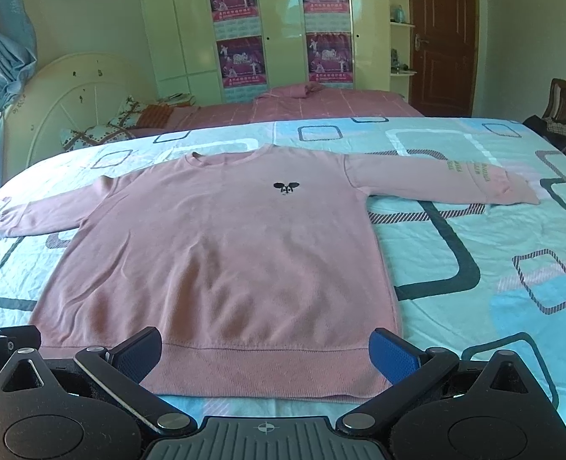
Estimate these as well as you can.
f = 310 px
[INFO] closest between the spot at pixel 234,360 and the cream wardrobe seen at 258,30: spot at pixel 234,360
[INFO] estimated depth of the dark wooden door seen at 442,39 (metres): 2.56
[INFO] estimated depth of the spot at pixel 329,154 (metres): 0.64
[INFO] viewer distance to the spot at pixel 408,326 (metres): 0.30
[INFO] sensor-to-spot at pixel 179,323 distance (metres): 0.31
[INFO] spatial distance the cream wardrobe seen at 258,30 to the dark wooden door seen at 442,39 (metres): 1.93
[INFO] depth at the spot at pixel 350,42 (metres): 2.31
